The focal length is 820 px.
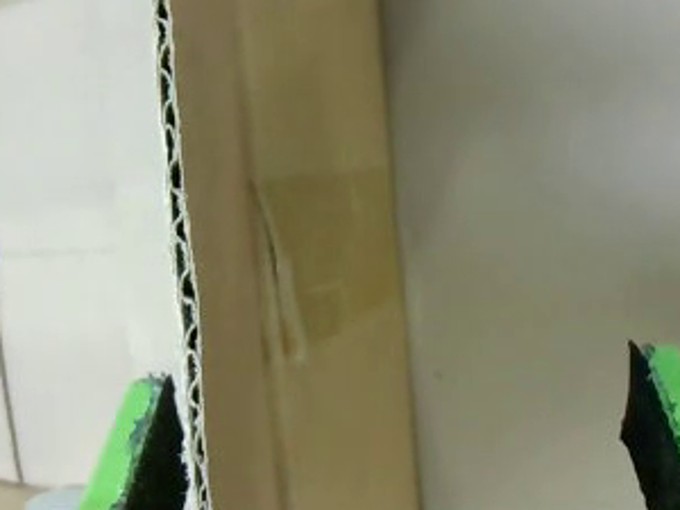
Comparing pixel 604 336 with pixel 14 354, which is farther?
pixel 14 354

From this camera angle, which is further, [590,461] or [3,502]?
[3,502]

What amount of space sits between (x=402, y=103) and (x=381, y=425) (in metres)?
0.116

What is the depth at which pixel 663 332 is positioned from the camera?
268mm

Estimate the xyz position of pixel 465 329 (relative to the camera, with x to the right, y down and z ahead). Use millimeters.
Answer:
(46, 28, 298)

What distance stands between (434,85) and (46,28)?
0.632ft

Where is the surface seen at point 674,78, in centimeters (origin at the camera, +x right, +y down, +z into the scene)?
(11.1, -5.8, 25.6)

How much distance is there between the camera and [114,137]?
13.78 inches

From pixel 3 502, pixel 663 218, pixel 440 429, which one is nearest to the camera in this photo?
pixel 663 218

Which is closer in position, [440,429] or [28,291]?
[440,429]

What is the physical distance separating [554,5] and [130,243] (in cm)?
20.1

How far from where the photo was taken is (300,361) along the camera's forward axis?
0.742 ft

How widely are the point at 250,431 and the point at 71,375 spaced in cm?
21.8

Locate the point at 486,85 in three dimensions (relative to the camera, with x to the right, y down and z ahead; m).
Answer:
(0.052, -0.060, 0.284)

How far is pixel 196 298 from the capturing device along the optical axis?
6.24 inches

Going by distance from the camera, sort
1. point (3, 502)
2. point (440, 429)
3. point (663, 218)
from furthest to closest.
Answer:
point (3, 502) > point (440, 429) > point (663, 218)

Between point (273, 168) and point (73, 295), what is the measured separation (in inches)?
7.66

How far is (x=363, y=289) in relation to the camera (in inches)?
10.65

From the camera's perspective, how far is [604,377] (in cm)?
27.8

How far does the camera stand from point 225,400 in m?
0.171

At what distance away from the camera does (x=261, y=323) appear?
8.13 inches

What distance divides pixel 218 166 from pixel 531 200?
13.8 centimetres

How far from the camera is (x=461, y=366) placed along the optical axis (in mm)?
301
